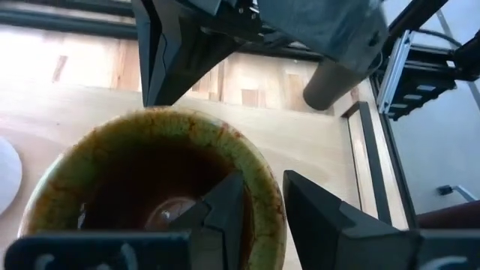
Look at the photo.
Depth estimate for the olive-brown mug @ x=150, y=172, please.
Roughly 0.119 metres from the viewpoint.
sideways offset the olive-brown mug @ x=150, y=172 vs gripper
About 0.055 metres left.
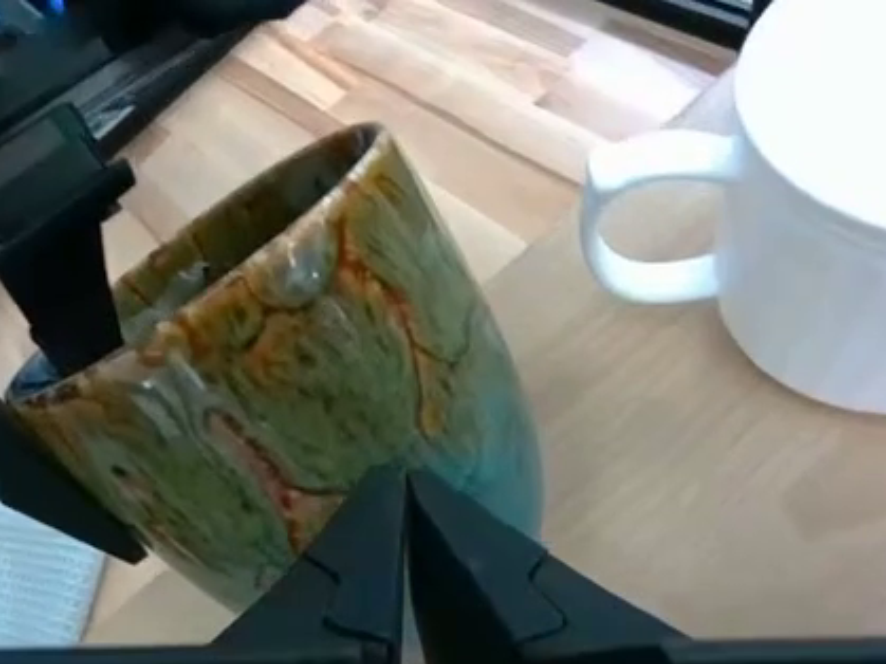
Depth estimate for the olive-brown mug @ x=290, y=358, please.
Roughly 0.098 metres from the viewpoint.
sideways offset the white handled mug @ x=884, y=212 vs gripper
About 0.088 metres right.
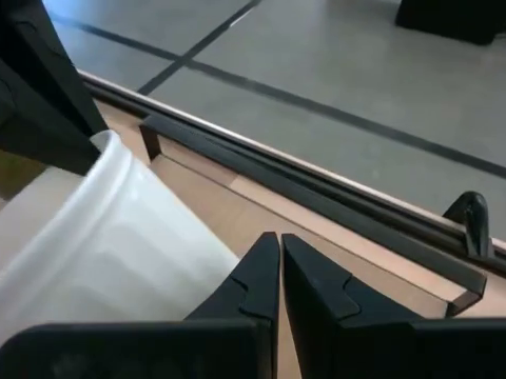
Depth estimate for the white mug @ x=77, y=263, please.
Roughly 0.092 metres from the viewpoint.
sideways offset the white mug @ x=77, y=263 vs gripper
About 0.058 metres left.
